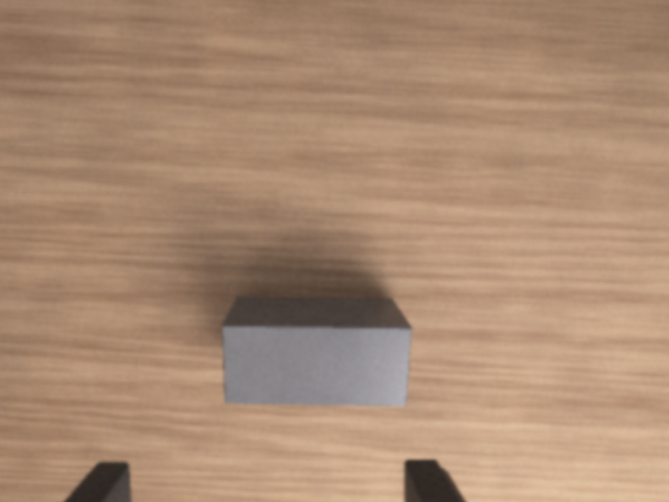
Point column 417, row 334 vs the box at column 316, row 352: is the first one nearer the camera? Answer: no
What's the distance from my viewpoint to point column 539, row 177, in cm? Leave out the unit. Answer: 28.3
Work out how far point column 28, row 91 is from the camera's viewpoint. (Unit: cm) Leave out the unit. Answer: 25.3
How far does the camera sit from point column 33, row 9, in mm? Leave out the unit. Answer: 246
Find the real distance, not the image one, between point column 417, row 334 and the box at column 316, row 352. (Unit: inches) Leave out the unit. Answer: 3.5
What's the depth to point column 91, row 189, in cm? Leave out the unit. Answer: 26.5
